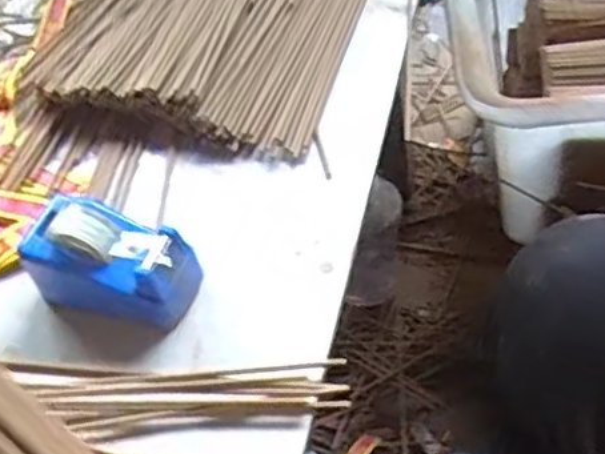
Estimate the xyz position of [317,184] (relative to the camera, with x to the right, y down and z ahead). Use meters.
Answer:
(0.011, -0.030, 0.557)

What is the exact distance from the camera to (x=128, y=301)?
486 mm

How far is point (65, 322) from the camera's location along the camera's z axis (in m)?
0.515

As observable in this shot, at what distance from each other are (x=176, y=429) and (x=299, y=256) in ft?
0.446

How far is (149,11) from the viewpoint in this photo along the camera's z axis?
25.67 inches

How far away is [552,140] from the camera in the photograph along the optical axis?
827 millimetres

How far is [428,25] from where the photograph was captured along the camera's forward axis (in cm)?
130.6

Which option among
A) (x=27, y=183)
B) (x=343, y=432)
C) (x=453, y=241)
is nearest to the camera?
(x=27, y=183)

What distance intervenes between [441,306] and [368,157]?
0.471m

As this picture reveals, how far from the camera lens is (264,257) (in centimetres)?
52.6

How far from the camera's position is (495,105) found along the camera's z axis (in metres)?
0.750

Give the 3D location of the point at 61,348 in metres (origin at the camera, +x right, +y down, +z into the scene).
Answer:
(-0.151, 0.076, 0.507)

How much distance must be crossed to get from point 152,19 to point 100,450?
0.349 m

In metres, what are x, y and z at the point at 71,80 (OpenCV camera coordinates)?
(-0.171, -0.109, 0.603)

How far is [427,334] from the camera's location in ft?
3.071

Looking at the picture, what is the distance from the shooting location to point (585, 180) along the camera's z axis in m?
0.796

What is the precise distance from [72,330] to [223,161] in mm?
158

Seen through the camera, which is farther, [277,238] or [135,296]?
[277,238]

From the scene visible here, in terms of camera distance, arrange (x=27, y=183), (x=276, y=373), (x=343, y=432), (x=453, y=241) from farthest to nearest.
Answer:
(x=453, y=241) > (x=343, y=432) > (x=27, y=183) > (x=276, y=373)

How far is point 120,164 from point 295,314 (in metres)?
0.184

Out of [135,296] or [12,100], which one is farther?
[12,100]

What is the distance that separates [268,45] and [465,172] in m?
0.517

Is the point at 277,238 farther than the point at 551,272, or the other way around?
the point at 277,238
